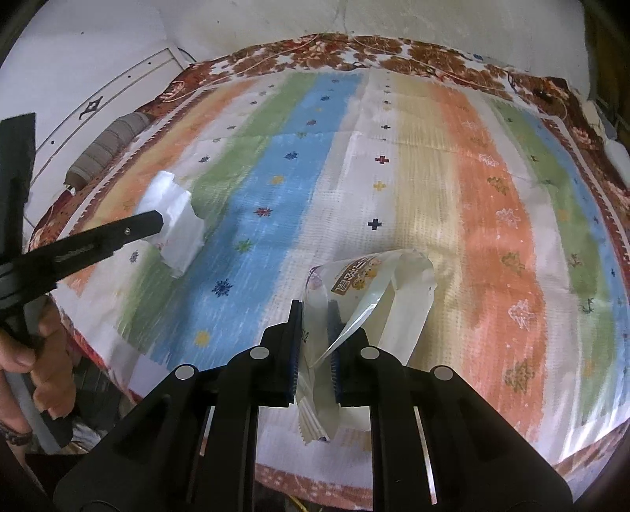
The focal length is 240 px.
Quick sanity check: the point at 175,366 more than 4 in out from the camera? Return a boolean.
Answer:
true
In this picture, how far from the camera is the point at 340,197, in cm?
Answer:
30.0 cm
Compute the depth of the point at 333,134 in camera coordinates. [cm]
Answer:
38.3 cm
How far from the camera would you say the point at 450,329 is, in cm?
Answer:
18.7 cm
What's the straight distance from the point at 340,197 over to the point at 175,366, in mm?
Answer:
280 mm
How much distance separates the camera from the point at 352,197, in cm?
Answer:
29.7 cm
